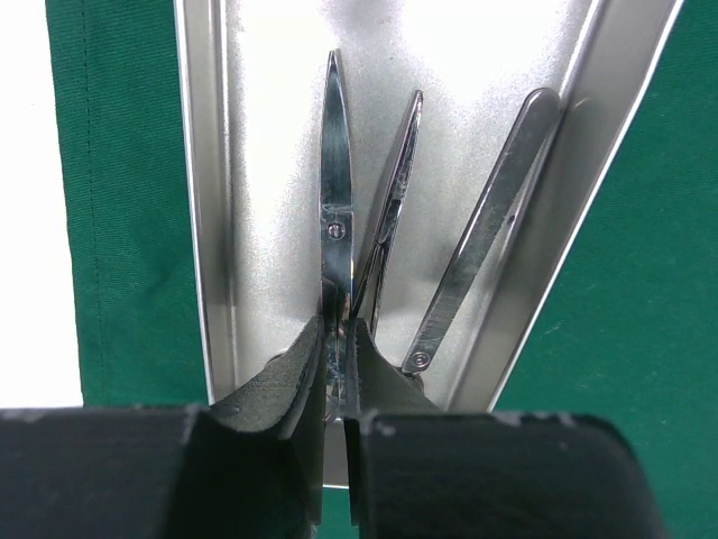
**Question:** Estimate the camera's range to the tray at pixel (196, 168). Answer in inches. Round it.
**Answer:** I'd say 5 inches.

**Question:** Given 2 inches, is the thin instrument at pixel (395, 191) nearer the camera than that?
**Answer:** No

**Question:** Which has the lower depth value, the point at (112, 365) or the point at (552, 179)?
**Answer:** The point at (552, 179) is nearer.

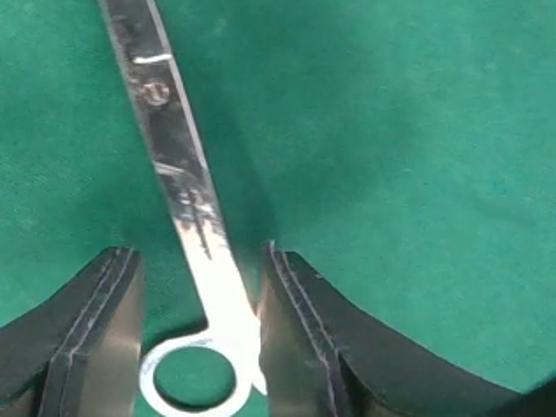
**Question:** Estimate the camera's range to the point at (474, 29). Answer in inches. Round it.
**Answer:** I'd say 5 inches.

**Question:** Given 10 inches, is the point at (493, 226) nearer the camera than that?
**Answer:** Yes

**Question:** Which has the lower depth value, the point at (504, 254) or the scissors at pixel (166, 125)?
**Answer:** The scissors at pixel (166, 125) is nearer.

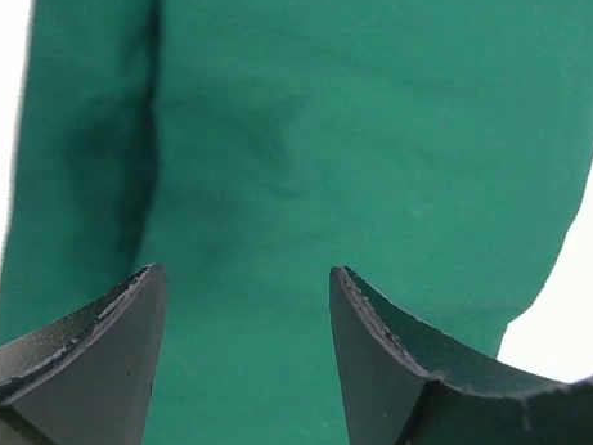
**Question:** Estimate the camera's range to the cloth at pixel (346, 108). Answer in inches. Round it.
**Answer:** I'd say 9 inches.

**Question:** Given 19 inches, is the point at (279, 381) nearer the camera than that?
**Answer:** Yes

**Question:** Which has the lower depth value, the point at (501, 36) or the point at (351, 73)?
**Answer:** The point at (351, 73) is nearer.

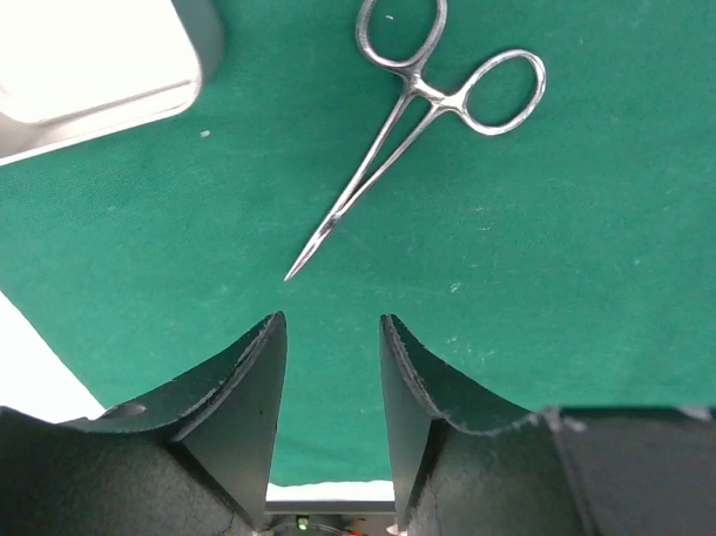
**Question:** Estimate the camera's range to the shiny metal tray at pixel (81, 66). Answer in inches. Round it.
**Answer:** I'd say 6 inches.

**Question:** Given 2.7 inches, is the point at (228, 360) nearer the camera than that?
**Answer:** No

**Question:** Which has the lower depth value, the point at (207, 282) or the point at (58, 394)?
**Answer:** The point at (207, 282) is nearer.

